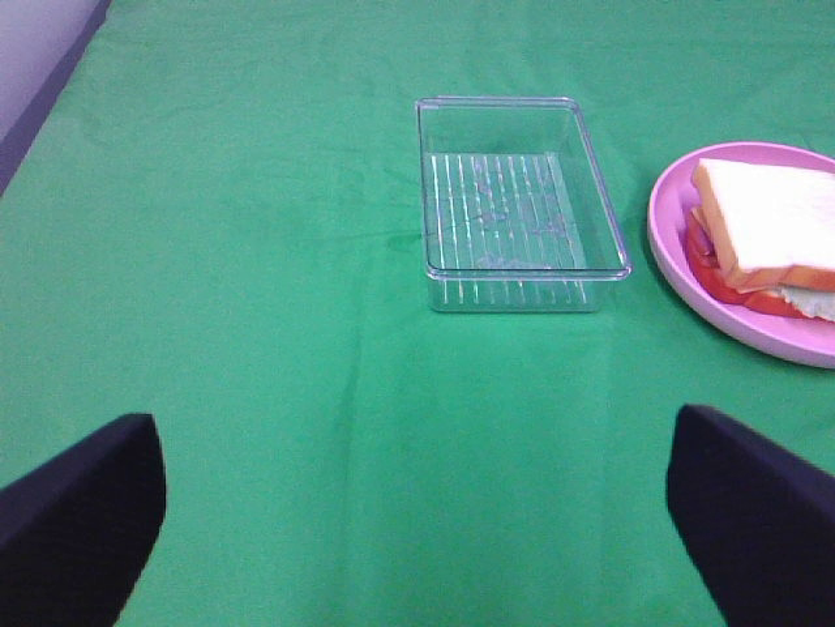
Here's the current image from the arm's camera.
what's the side-to-side gap from the fingers to the bread at pixel (766, 214)
1: 0.25 m right
2: 0.25 m left
1

The plate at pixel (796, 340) right of the gripper?
1: Yes
2: No
1

Is the bread at pixel (766, 214) still farther away than 0.1 m along the line the tool tip is pointing?
1: No
2: Yes
2

If the end effector travels 0.7 m straight along where it's pointed, does it stop short of the plate?
1: No
2: Yes
1

